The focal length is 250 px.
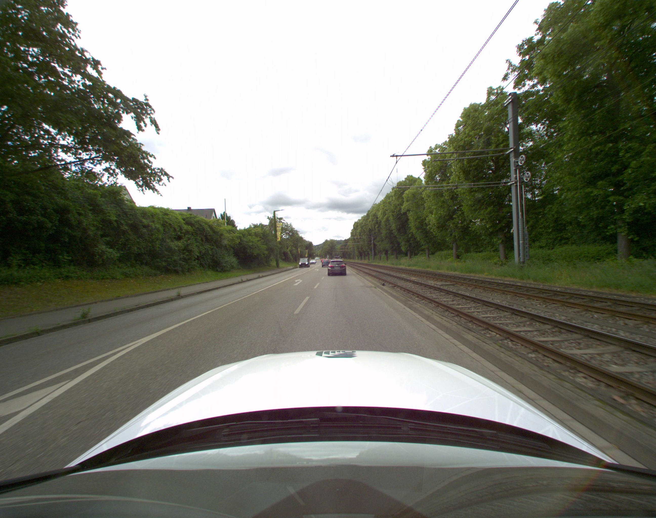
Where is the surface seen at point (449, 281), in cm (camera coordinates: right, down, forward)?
(715, 142, 1506)

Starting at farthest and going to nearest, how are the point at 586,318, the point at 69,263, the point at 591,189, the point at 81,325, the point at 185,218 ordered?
the point at 185,218, the point at 69,263, the point at 591,189, the point at 81,325, the point at 586,318

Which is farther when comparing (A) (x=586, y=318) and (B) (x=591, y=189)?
(B) (x=591, y=189)

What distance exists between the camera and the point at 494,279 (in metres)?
14.4

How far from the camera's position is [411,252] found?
46607 millimetres

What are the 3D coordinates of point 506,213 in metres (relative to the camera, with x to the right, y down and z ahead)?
(13.05, -3.23, 18.42)

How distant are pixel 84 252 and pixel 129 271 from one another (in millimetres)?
2282

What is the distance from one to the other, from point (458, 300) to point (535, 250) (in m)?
12.5

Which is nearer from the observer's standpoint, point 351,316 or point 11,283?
point 351,316

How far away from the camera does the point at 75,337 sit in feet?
19.0

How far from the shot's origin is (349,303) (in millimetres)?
8339

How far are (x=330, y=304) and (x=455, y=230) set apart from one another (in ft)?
76.8

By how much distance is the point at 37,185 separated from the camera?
1110 cm

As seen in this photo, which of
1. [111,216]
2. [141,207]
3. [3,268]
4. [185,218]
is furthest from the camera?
[185,218]

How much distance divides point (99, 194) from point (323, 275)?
52.7 feet

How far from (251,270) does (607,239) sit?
33277 mm

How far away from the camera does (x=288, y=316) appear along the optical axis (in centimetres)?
666

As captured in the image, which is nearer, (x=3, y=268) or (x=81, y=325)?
(x=81, y=325)

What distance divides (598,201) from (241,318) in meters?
16.2

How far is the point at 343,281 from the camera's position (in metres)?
16.6

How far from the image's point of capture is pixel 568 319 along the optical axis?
5.81m

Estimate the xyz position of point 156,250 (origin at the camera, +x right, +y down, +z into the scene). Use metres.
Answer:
(-12.26, -0.52, 17.09)

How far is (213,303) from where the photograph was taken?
967 centimetres
